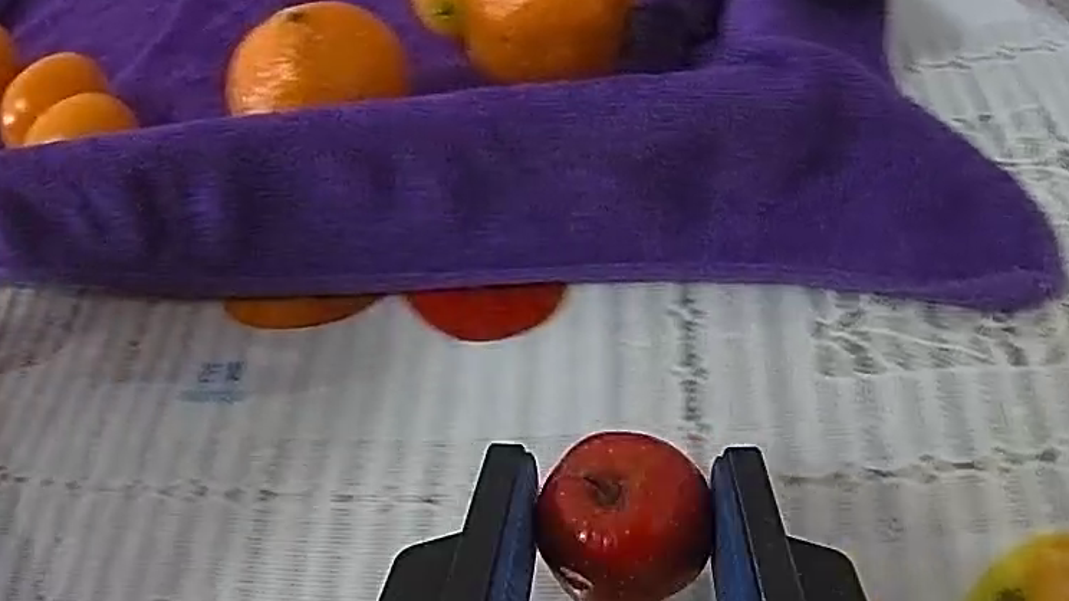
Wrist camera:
Does reaching the small red fruit @ (625,505) with the camera take a longer move than reaching the orange @ (315,51)?
No
Is `depth(the orange @ (315,51)) - depth(the small red fruit @ (625,505))` positive or negative?
Positive
If my eyes are on the orange @ (315,51) and I'm where the camera is, should I glance left or right to spot the small red fruit @ (625,505)?
Right
Switching this landscape shot to portrait by rotating it 90 degrees to the left, is the orange @ (315,51) below or above the small red fruit @ (625,505)?
Below
For a loop over y counting down from height-1 in top-left-origin pixel coordinates, which is reached first, the orange @ (315,51) or the small red fruit @ (625,505)?
The small red fruit
